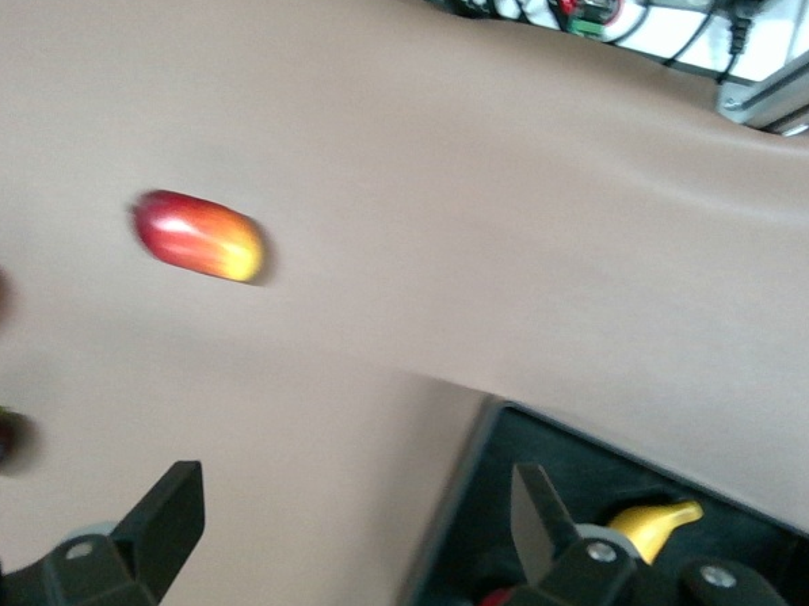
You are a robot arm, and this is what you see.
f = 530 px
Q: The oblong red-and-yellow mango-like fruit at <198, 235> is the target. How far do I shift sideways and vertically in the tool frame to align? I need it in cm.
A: 15.3 cm to the left, 8.5 cm up
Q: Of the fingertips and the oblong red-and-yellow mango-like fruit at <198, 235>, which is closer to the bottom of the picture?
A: the fingertips
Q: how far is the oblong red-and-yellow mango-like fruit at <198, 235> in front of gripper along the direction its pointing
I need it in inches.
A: around 11.4 in
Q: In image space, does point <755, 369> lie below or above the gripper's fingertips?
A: above
